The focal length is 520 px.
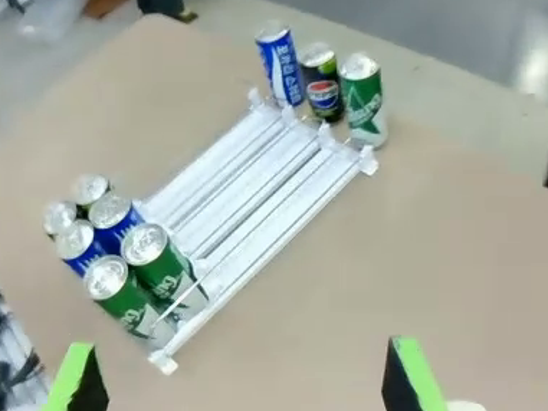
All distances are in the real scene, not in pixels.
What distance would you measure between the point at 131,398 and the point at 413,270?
363 mm

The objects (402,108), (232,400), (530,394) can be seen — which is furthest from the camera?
(402,108)

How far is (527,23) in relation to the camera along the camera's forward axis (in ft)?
6.903

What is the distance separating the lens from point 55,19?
9.911 feet

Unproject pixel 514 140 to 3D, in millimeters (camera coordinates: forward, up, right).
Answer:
(1754, 231, 872)

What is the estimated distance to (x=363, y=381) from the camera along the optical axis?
528mm

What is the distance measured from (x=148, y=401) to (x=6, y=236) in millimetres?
421

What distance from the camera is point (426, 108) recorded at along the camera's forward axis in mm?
1940

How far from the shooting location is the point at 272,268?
25.19 inches

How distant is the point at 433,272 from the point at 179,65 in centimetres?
62.6

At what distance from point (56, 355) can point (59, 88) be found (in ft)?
2.053

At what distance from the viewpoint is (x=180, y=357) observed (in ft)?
1.958

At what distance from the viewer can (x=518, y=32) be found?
208.4 cm

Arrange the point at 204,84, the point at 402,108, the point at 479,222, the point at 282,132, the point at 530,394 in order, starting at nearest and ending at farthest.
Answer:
the point at 530,394 → the point at 479,222 → the point at 282,132 → the point at 204,84 → the point at 402,108

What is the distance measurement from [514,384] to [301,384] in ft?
0.743

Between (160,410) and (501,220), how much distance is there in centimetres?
46.0

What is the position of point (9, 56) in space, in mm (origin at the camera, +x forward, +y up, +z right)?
(3217, 1027, -1836)

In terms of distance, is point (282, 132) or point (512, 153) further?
point (512, 153)

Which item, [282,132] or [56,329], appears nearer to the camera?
[56,329]

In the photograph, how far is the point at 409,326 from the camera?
550 millimetres

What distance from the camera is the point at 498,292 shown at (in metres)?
0.545

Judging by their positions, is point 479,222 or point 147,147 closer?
point 479,222

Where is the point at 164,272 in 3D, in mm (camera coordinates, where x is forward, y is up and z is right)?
(532, -70, -113)
